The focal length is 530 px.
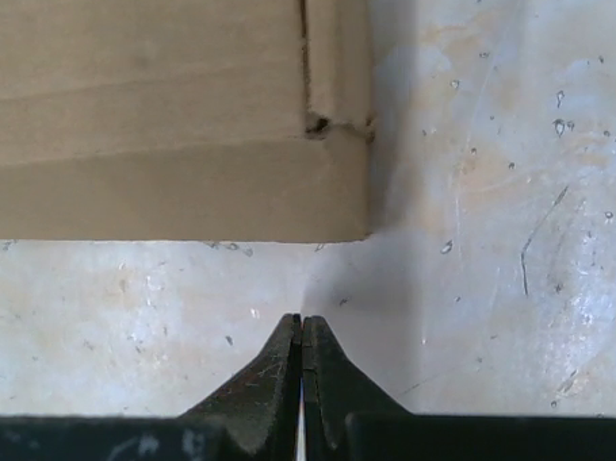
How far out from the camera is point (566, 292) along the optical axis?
0.142m

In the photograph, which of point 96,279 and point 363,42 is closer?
point 363,42

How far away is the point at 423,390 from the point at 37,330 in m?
0.132

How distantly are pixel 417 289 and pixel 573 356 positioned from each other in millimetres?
46

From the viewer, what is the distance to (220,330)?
16.7 cm

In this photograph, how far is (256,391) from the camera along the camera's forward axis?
90 millimetres

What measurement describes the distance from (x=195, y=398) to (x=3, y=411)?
78mm

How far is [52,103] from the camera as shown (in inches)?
4.39

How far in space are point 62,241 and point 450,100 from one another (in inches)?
5.12

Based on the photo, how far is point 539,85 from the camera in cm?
14.0

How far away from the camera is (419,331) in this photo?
153 millimetres

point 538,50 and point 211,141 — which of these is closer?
point 211,141

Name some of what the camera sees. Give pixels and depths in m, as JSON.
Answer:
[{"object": "box", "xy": [121, 85], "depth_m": 0.108}]

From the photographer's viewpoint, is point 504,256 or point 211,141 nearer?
point 211,141

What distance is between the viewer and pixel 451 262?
0.149 m

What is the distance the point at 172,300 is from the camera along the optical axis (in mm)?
169

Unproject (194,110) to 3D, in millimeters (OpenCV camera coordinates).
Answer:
(-22, -23, 104)

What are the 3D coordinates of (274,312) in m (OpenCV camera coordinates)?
(-0.010, 0.025, 0.162)
